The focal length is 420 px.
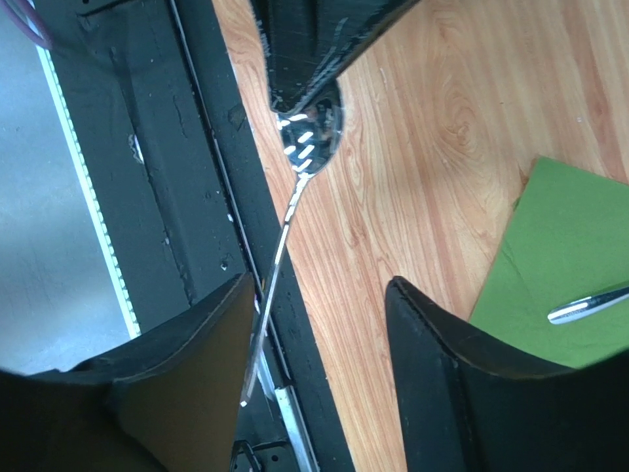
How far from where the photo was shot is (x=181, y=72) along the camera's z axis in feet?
1.194

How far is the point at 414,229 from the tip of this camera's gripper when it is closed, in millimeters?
216

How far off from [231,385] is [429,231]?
264 mm

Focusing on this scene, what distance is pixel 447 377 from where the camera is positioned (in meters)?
0.072

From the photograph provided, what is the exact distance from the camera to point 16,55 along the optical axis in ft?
1.263

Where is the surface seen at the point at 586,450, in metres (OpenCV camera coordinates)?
(0.026, 0.021, 0.040)

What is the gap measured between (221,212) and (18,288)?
22.2 centimetres

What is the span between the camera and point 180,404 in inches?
2.92

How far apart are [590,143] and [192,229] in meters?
0.332

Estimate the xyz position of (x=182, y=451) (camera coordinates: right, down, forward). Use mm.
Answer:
(-24, 38, 75)

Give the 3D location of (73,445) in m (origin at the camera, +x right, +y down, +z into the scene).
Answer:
(-0.028, 0.024, 0.049)

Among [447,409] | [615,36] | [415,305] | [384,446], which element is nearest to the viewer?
[447,409]

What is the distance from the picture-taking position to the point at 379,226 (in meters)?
0.353

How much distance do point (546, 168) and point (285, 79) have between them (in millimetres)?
239

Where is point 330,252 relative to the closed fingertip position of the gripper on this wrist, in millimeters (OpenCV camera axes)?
(13, -3, 212)

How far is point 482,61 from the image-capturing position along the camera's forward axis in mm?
327

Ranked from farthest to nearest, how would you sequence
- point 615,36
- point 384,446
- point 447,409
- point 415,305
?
point 384,446 > point 615,36 > point 415,305 > point 447,409

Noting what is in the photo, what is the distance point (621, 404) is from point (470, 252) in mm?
324

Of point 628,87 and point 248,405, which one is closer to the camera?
point 628,87

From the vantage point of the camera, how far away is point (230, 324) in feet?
0.365

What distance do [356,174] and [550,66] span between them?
169 mm

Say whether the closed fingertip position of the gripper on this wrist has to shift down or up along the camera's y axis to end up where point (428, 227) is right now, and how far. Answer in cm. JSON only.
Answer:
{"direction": "up", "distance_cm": 2.3}

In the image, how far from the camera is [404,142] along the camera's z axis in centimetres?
34.2

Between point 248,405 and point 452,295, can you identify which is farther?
point 248,405

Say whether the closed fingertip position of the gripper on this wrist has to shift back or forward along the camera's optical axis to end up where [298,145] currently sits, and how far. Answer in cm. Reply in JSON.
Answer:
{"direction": "forward", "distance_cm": 4.0}

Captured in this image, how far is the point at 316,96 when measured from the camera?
176mm
